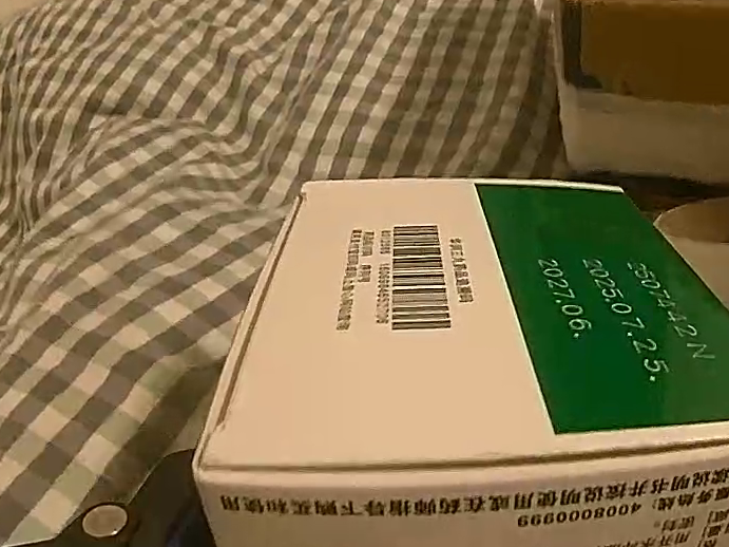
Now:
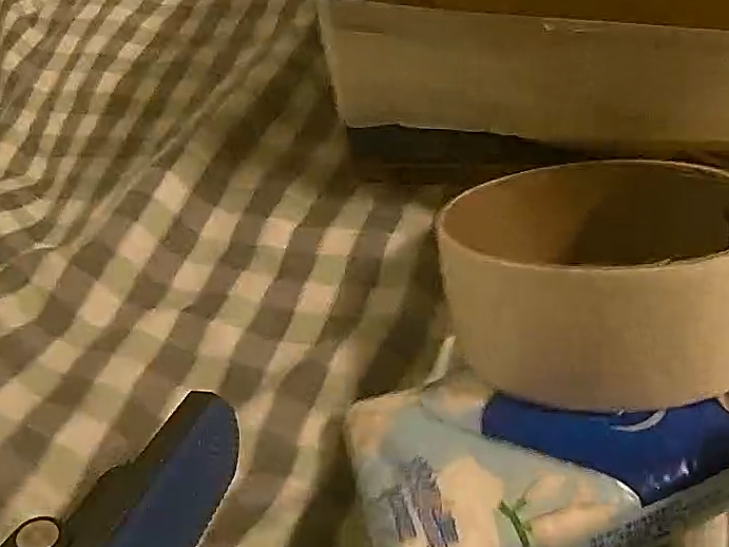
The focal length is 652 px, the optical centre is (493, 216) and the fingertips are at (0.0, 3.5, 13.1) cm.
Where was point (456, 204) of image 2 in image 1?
[658, 220]
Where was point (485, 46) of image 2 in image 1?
[672, 122]
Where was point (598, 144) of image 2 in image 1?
out of view
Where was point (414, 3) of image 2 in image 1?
[631, 95]
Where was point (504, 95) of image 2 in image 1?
[681, 152]
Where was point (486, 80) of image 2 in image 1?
[671, 143]
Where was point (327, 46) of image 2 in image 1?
[565, 119]
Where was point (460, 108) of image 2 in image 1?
[652, 160]
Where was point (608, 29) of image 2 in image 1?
out of view
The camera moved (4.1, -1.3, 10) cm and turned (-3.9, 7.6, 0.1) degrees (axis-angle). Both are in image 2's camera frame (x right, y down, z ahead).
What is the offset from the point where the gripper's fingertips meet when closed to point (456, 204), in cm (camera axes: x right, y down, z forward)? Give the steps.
Match in image 1: (658, 220)
Lens distortion: small
Corrected for the turn = (658, 220) rotated by (3.9, -7.6, -0.1) degrees = (569, 176)
Disparity in x = 569 - 456 = 113 px
Pixels from centre = 569 - 493 = 76 px
Depth = (focal length × move right - pixels from centre × move ahead) / disparity = (652 × 4.1 - 76 × 10) / 113 = (2673.2 - 760) / 113 = 1913.2 / 113 = 16.9 cm
Right of the camera = (x - centre x) × depth / focal length = (456 - 493) × 16.9 / 652 = -1.0 cm
Down from the camera = (y - centre y) × depth / focal length = (204 - 216) × 16.9 / 652 = -0.3 cm
From the fingertips = (right, down, depth) - fingertips = (-1.0, -0.3, 16.9) - (0.0, 3.5, 13.1) = (-1.0, -3.8, 3.8) cm
Between the fingers? no
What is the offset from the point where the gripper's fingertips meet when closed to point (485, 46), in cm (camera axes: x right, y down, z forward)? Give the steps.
Match in image 1: (672, 122)
Lens distortion: too large to triangulate
Depth by eye ≈ 16.2 cm
Right of the camera = (x - centre x) × depth / focal length = (485 - 493) × 16.2 / 652 = -0.2 cm
Down from the camera = (y - centre y) × depth / focal length = (46 - 216) × 16.2 / 652 = -4.2 cm
From the fingertips = (right, down, depth) - fingertips = (-0.2, -4.2, 16.2) - (0.0, 3.5, 13.1) = (-0.2, -7.7, 3.1) cm
Between the fingers? no
